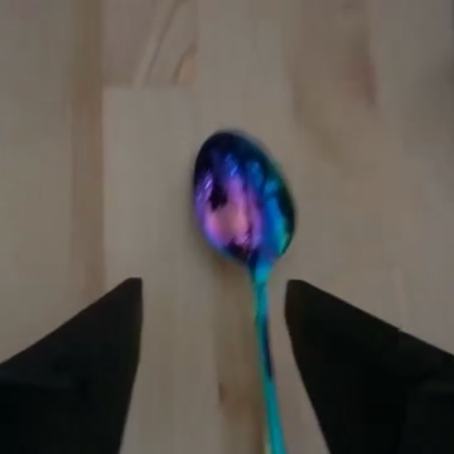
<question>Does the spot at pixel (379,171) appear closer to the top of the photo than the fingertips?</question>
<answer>Yes.</answer>
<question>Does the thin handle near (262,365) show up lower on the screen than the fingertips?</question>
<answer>Yes.</answer>
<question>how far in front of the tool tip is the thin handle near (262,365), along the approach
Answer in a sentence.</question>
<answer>The gripper's remaining advance to be level with the thin handle near (262,365) is 5.0 centimeters.</answer>
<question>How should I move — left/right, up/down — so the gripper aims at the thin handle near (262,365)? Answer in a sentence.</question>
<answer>To line the gripper up with the thin handle near (262,365), it should move 2.4 centimeters right and 6.0 centimeters down.</answer>
